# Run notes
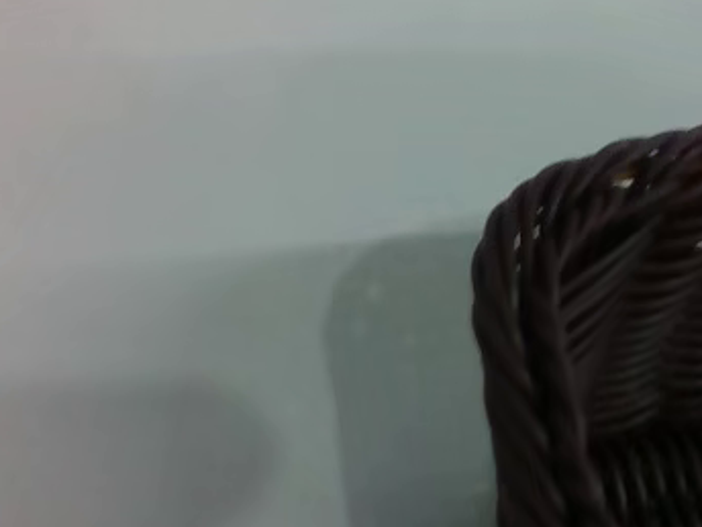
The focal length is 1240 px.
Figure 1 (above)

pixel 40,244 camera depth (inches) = 12.6
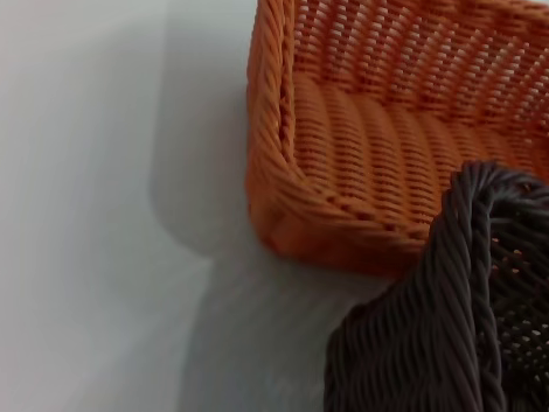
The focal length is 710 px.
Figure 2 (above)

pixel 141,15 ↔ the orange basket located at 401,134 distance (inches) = 6.9
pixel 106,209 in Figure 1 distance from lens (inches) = 13.0
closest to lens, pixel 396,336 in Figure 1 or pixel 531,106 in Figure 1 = pixel 396,336 in Figure 1
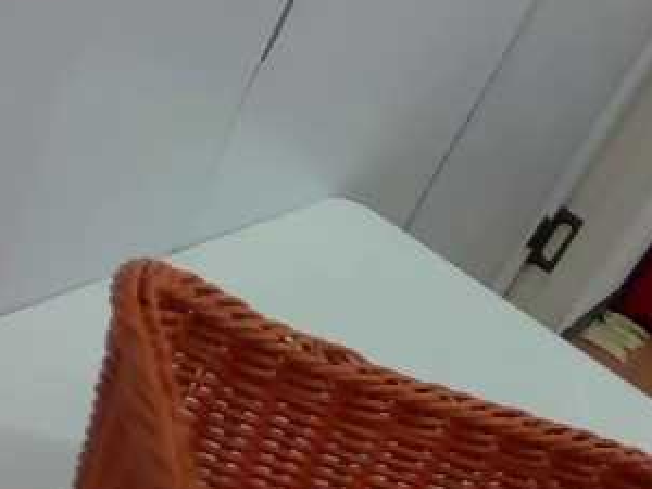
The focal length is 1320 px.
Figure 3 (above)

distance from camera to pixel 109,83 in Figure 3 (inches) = 22.1
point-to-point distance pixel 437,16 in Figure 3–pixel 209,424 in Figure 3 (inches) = 19.4
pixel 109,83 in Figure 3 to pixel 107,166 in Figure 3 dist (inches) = 2.1
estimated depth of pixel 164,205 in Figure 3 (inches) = 26.9
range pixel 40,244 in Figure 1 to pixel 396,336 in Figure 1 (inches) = 3.7
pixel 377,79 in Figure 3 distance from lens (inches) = 33.9
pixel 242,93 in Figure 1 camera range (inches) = 14.1
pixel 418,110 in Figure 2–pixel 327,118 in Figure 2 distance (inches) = 3.0
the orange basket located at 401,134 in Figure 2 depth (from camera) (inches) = 17.7
